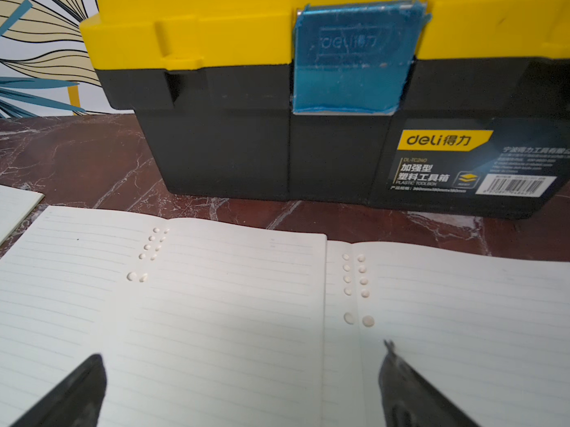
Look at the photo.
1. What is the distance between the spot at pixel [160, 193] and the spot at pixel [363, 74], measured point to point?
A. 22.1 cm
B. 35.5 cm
A
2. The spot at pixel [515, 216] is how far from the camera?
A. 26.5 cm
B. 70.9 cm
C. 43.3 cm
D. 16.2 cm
A
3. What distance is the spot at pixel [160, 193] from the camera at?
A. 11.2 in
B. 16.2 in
A
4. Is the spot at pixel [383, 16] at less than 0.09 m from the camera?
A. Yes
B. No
B
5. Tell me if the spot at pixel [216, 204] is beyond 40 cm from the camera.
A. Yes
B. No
B
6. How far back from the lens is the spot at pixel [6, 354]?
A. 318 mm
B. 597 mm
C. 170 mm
C
